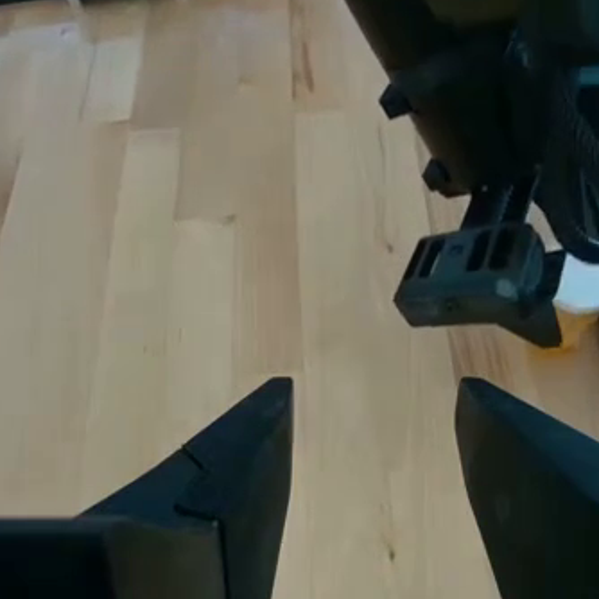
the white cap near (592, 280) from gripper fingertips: 245 millimeters
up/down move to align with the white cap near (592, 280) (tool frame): down 35 millimeters
